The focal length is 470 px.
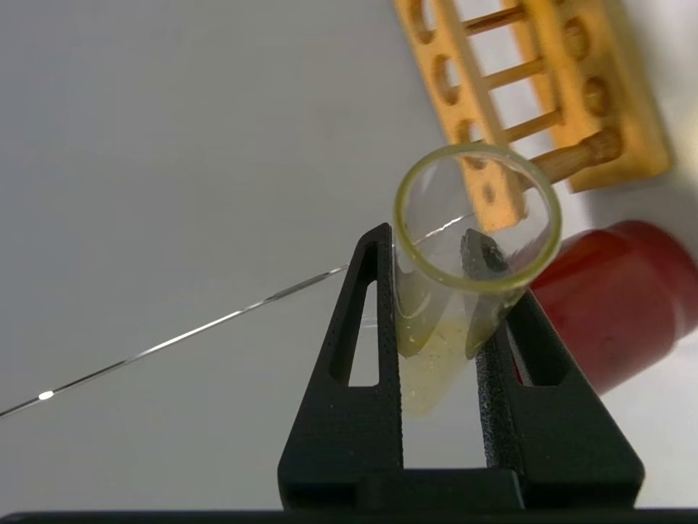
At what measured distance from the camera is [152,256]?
39.4 cm

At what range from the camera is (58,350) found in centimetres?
38.8

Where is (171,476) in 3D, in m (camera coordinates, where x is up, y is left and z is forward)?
(-0.178, 0.146, 0.402)

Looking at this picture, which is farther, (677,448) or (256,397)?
(256,397)

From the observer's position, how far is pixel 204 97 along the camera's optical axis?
0.394 m

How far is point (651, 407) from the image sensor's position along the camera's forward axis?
29.8cm

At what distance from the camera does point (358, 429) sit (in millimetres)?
75

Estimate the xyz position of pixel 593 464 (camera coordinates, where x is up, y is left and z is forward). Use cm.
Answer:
(-2.9, -3.5, 6.5)

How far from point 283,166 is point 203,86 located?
89mm

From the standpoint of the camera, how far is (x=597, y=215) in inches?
10.80

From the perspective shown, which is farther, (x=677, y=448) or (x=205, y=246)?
(x=205, y=246)

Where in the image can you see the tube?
(439, 342)

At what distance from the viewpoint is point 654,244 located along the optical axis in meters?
0.221

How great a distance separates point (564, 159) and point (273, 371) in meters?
0.295

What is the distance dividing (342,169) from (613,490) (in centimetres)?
36.8

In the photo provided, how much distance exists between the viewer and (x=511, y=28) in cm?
25.7

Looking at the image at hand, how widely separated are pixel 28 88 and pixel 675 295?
458mm

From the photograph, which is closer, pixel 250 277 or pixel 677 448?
pixel 677 448
